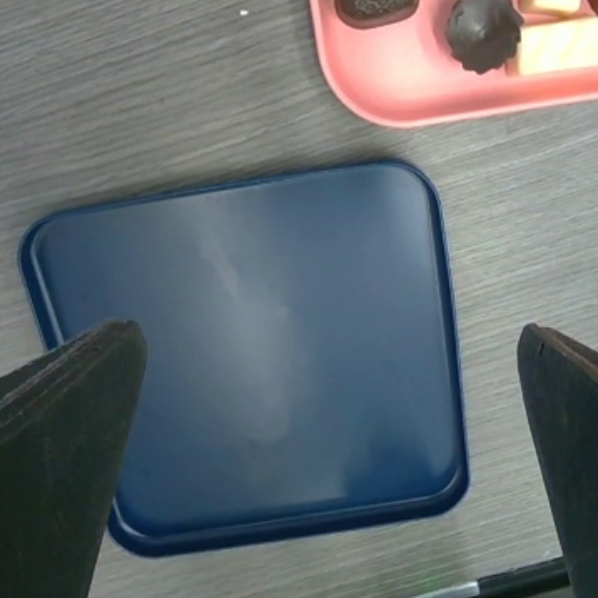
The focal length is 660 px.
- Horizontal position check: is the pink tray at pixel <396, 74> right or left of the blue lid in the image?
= right
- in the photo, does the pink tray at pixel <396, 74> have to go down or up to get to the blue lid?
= down
